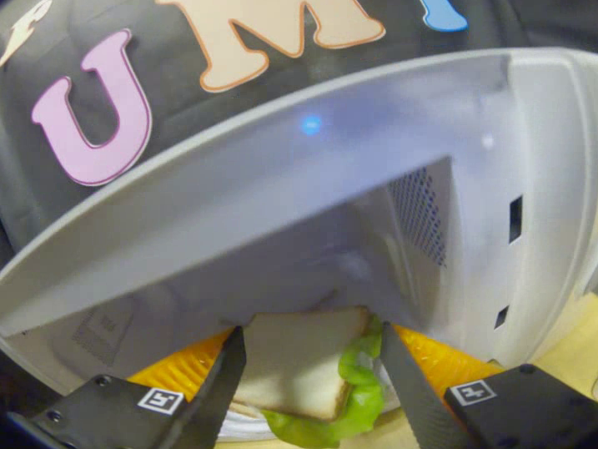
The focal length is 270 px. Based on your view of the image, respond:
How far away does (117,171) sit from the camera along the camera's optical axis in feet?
1.33

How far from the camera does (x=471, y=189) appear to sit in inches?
3.16

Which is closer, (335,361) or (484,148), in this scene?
(484,148)

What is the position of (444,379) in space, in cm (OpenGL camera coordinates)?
(5.5, -6.8, -7.5)

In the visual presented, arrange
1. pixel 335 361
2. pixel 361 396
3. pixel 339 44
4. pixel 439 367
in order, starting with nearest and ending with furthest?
pixel 439 367
pixel 361 396
pixel 335 361
pixel 339 44

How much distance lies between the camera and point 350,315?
0.631 feet

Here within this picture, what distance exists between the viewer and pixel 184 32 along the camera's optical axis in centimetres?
30.8

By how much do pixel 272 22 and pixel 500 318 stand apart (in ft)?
1.73

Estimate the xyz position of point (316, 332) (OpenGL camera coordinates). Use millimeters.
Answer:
(13, -92, -187)

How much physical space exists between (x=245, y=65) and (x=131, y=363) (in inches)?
19.19

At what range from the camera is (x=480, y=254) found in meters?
0.10

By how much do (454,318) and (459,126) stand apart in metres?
0.13

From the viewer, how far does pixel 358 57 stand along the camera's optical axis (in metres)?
0.38

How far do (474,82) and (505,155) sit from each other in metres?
0.03

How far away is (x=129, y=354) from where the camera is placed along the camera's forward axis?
200mm

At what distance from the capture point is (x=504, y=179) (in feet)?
0.25

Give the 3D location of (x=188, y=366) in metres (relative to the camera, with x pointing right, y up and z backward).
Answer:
(-0.048, -0.069, -0.093)

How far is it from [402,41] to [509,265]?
1.696ft

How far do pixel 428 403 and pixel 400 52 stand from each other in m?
0.57

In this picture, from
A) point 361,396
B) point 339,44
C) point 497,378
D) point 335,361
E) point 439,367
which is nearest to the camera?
point 497,378

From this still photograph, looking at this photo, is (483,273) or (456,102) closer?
(456,102)

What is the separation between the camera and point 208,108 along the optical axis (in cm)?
38.6

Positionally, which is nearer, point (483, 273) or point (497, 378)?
point (497, 378)
